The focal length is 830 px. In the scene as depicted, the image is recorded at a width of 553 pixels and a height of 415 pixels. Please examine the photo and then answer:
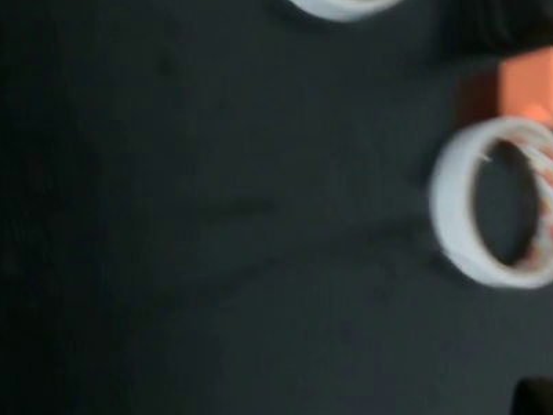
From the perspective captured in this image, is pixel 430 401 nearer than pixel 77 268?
No

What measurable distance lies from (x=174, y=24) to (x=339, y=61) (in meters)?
0.093

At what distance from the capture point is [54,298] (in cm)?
33.7

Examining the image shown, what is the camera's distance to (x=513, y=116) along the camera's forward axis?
18.92 inches

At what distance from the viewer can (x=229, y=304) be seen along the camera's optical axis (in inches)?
14.98

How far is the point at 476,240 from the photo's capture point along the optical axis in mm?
445

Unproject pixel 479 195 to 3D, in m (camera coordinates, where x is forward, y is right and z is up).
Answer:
(0.474, 0.113, 0.007)

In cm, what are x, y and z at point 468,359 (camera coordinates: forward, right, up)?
(46.0, 10.4, -8.2)

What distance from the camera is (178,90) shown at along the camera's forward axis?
376mm

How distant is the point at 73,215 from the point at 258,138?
0.099m

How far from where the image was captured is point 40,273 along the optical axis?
33.5cm

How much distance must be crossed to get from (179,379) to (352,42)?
19.2 cm

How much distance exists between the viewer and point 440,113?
1.512 ft

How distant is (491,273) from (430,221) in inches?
1.66

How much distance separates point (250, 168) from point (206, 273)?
55 mm

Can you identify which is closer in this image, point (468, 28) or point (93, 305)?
point (93, 305)

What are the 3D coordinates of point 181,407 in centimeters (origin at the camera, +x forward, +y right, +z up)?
(36.3, -4.2, -8.7)

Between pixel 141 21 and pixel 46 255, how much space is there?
0.112m

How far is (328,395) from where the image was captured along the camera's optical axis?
0.407 m

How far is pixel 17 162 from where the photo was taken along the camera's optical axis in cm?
33.4

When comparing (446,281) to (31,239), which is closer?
(31,239)
